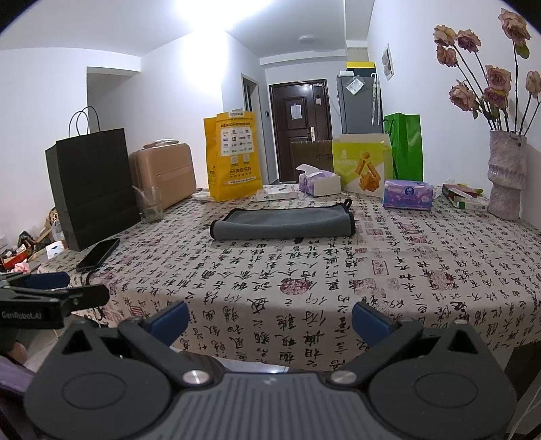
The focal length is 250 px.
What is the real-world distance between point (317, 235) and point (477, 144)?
33.91 inches

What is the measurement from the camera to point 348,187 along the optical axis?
801mm

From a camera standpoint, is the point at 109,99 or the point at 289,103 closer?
the point at 109,99

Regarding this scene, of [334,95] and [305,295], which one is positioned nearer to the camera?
[305,295]

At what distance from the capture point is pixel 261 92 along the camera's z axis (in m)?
4.165

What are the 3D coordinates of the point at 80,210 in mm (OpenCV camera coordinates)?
(-532, -93, 545)

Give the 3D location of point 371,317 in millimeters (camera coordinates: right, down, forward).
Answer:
(46, 34, 107)

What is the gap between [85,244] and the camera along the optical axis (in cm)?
56.8

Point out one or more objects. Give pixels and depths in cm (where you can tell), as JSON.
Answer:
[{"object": "tabletop", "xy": [304, 352], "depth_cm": 30.2}, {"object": "folded grey towel", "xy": [282, 222]}]

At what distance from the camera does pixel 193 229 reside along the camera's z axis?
60.7cm

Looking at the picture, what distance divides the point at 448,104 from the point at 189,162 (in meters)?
1.286

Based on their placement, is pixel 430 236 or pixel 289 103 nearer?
pixel 430 236

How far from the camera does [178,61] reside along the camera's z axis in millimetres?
2611

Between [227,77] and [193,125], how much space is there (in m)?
0.826

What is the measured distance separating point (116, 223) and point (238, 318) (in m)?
0.578

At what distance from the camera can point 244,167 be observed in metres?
0.836

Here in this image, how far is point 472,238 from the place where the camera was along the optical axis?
1.288 feet

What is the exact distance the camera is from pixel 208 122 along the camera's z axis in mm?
781
